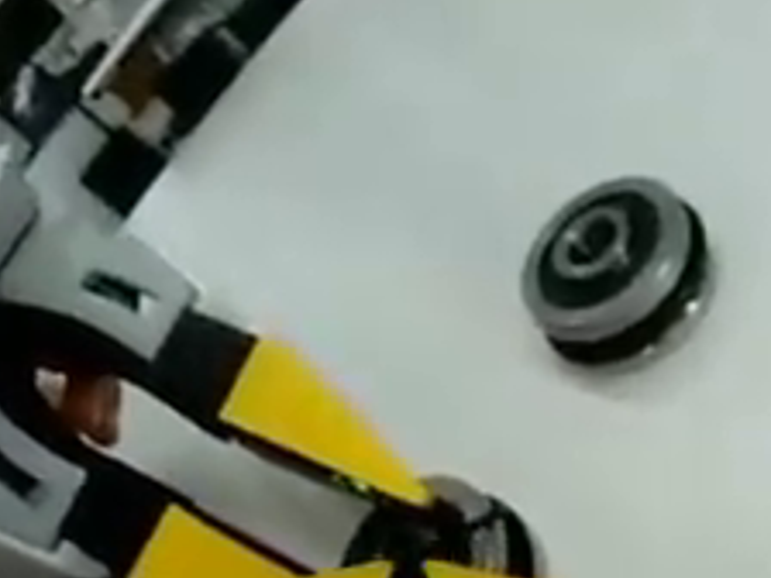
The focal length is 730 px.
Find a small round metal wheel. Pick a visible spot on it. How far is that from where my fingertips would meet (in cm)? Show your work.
Where the fingertips would meet: at (430, 530), depth: about 12.5 cm
Small round metal wheel: at (617, 273), depth: about 14.6 cm
Ahead = object depth - fingertip depth = 14.6 - 12.5 = 2.1 cm
Right of the fingertips: about 3.9 cm
Down from the fingertips: about -4.6 cm
Straight-line distance = sqrt(ahead^2 + right^2 + down^2) = sqrt(2.1^2 + 3.9^2 + (-4.6)^2) = 6.4 cm
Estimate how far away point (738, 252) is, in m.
0.152
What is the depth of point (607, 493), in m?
0.135
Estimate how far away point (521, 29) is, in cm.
30.3
